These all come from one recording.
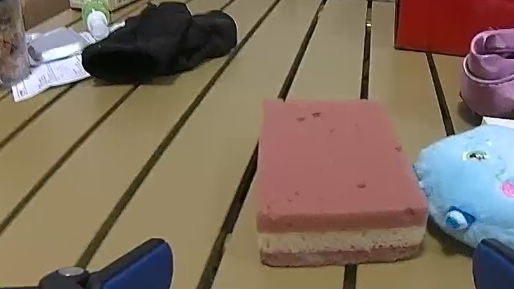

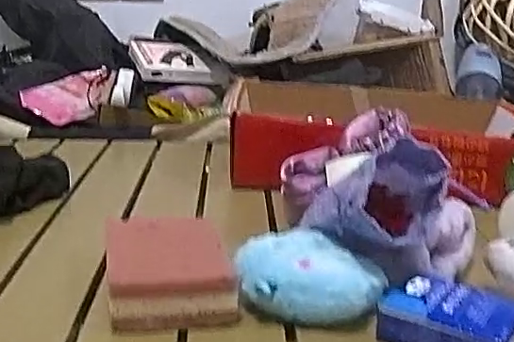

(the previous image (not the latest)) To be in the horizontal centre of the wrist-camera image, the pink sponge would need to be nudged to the left.
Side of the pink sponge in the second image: left.
